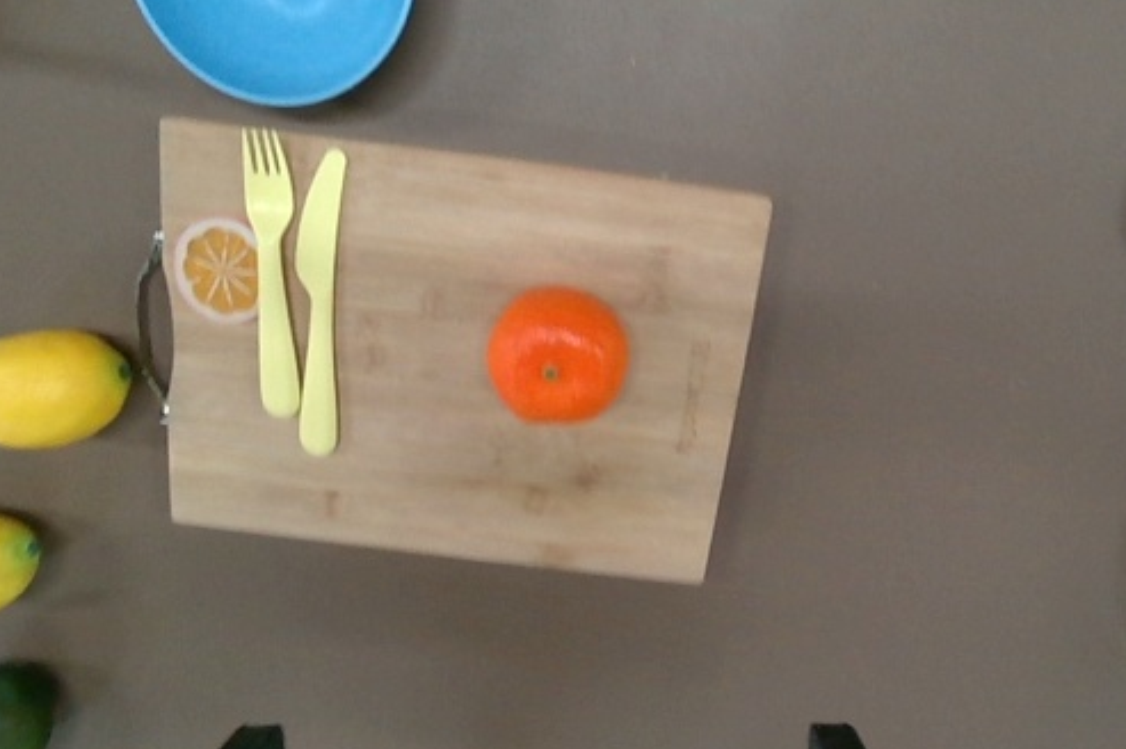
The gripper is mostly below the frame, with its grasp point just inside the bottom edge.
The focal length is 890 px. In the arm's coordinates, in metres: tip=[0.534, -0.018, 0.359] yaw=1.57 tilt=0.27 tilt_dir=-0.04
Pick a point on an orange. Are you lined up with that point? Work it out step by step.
Orange: pixel (560, 343)
Where the gripper would land: (589, 320)
Offset right in the picture ≈ -0.015 m
Offset up in the picture ≈ -0.009 m
Picture right, in the arm's axes = (cos(yaw), sin(yaw)) = (cos(1.57), sin(1.57)) = (0.001, 1.000)
Picture up, in the arm's axes = (-sin(yaw), cos(yaw)) = (-1.000, 0.001)
Move = offset right × picture right + offset up × picture up = -0.015 × (0.001, 1.000) + (-0.009) × (-1.000, 0.001) = (0.009, -0.015) m
Goal = tip + move = (0.534, -0.018) + (0.009, -0.015) = (0.543, -0.033) m
Distance to move = √(0.009² + (-0.015)²) = 0.017 m
Lined up (within 0.02 m)? 0.017 < 0.02, so yes
